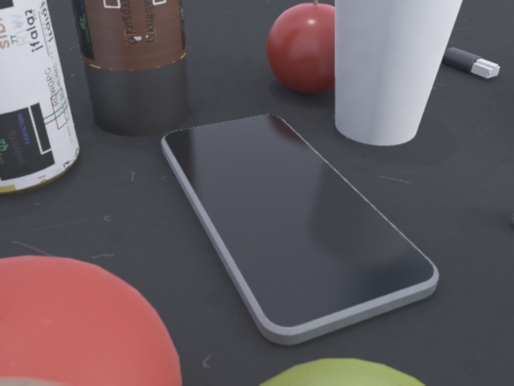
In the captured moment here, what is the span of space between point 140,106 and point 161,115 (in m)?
0.013

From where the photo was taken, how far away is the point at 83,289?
0.341 feet

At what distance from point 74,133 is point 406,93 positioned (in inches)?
6.93

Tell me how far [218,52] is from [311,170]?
20.4 cm

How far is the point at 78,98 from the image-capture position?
0.330 m

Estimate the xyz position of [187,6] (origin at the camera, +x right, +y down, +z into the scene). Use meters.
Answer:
(-0.074, -0.198, 0.525)

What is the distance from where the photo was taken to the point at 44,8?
0.714 ft

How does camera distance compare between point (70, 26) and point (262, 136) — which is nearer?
point (262, 136)

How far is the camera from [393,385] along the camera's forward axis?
0.311 ft

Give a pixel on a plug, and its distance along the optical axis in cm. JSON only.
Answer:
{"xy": [469, 63], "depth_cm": 36.7}

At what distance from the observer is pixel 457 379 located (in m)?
0.158

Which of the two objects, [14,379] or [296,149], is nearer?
[14,379]

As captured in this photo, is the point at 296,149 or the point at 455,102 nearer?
the point at 296,149

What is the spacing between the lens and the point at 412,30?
238mm

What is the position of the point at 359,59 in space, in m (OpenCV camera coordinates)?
(0.053, -0.069, 0.256)

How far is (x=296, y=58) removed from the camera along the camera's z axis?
1.011ft

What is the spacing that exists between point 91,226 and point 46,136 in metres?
0.050

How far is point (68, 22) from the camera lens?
47.2cm
